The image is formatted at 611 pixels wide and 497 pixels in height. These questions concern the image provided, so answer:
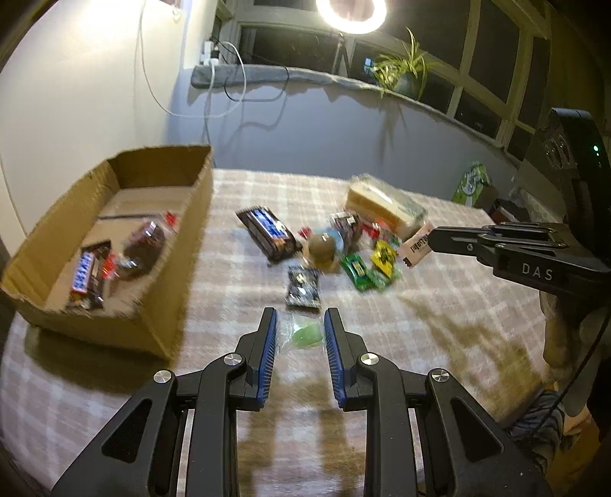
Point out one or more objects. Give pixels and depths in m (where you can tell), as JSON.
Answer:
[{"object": "green candy", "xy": [306, 333], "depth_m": 0.116}, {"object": "pink-white packet", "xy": [417, 244], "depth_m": 0.184}, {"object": "glaring round white ring lamp", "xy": [350, 16]}]

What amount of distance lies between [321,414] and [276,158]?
29.29 inches

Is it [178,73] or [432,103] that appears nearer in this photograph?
[178,73]

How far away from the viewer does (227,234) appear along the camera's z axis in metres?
0.240

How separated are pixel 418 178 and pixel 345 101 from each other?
426 millimetres

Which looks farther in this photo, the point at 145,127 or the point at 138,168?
the point at 145,127

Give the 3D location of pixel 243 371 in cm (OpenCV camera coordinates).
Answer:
(-2.1, 4.2, 7.5)

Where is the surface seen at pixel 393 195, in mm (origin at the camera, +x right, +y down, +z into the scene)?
(132, -84, 311)

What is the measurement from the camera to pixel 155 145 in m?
0.481

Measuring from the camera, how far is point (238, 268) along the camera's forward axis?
20.8cm

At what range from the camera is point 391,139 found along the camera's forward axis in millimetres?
714

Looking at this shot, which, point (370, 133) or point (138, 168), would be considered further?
point (370, 133)

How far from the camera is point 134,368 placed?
0.387ft

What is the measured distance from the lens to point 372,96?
1.994 feet

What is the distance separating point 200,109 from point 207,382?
766mm

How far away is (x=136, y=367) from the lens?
0.391ft

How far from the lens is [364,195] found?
29.4cm

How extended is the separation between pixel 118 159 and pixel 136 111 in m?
0.222
